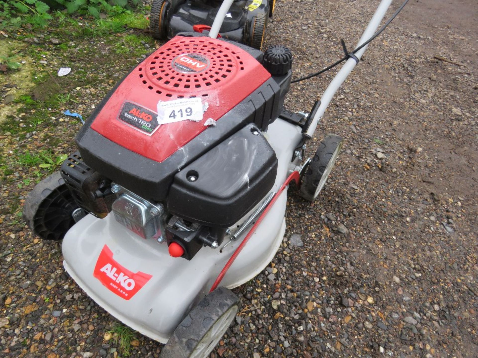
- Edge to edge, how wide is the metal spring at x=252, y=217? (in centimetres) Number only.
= 1.0
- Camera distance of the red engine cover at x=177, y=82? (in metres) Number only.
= 0.709
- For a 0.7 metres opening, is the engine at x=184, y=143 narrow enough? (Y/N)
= Y
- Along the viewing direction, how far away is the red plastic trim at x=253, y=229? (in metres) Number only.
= 0.852
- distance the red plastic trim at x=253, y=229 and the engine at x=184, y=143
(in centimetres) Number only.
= 24.0
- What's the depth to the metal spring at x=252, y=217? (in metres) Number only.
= 0.836
